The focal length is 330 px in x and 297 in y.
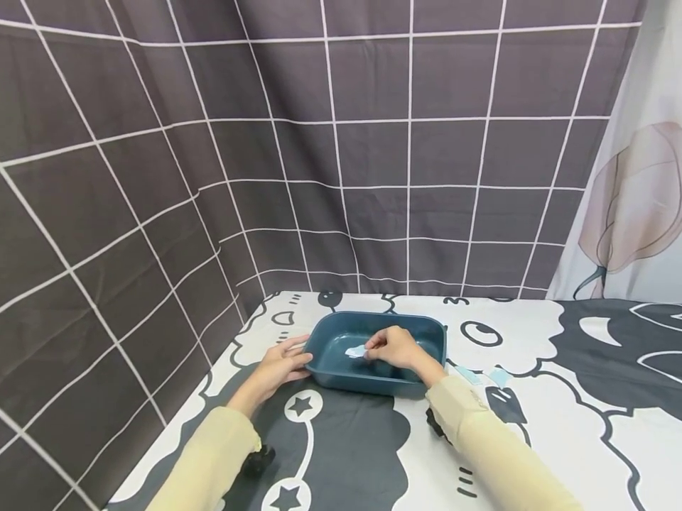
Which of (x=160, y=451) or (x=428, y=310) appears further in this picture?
(x=428, y=310)

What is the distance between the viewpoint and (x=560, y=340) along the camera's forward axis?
0.59 meters

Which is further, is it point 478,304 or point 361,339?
point 478,304

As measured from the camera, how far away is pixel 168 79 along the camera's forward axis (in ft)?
1.88

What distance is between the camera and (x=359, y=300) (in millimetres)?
790

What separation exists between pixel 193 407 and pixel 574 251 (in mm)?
760

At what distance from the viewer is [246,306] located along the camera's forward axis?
0.78m

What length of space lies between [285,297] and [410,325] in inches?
13.38

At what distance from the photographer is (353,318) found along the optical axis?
2.246ft

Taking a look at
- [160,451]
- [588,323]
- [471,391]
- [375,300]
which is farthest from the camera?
[375,300]

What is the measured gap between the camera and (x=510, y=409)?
48.3 cm

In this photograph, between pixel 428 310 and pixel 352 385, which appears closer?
pixel 352 385

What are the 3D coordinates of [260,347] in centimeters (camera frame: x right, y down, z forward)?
(-15.9, 20.6, 69.4)

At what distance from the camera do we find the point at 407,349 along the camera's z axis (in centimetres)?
49.3

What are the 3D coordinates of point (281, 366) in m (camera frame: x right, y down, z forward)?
(-0.089, 0.189, 0.521)

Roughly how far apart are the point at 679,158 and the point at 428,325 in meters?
0.49

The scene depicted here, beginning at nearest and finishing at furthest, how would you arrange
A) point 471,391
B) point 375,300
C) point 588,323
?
point 471,391
point 588,323
point 375,300

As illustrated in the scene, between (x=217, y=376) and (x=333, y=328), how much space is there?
227 mm

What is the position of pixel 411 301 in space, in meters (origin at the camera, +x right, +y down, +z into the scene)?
(0.164, 0.119, 0.759)

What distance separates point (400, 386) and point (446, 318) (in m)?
0.21

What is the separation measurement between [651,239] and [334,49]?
64.9cm

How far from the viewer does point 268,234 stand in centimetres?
75.9

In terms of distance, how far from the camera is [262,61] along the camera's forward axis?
0.54 m
